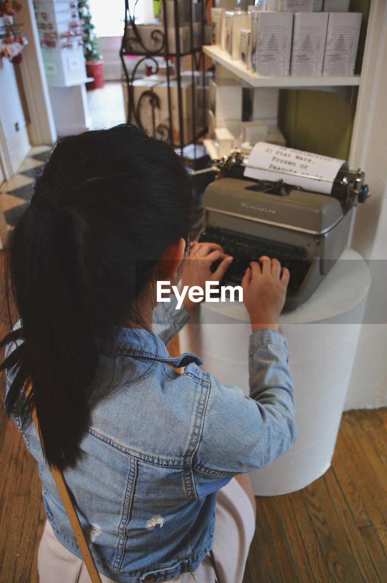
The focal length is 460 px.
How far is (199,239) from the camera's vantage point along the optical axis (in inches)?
48.1

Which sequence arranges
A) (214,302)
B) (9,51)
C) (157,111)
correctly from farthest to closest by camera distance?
(9,51)
(157,111)
(214,302)

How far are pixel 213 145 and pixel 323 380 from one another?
1168 millimetres

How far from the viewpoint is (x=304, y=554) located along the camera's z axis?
1244 millimetres

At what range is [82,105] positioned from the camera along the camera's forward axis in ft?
13.0

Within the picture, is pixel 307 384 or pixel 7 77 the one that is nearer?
pixel 307 384

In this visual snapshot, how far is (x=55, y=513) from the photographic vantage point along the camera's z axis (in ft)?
2.50

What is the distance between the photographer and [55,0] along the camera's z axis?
301 cm

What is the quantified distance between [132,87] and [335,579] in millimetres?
2000

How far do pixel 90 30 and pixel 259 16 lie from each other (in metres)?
2.13

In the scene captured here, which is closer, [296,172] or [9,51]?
[296,172]

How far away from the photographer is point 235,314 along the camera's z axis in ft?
3.58

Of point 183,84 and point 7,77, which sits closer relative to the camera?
point 183,84

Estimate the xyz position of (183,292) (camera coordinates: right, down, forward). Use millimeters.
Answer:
(-25, 3, 1079)

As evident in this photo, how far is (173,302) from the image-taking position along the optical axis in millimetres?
1074

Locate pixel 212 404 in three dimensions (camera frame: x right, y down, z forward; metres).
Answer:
(0.03, 0.15, 0.61)

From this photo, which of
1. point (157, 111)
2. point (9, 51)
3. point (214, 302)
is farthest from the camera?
point (9, 51)

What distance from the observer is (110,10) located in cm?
175

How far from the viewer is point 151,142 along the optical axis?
0.60 m

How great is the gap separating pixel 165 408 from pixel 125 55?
1.82 meters

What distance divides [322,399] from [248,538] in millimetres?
432

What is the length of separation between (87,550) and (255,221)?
0.81 m

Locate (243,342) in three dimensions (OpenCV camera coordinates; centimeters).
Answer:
(12, 12, 111)
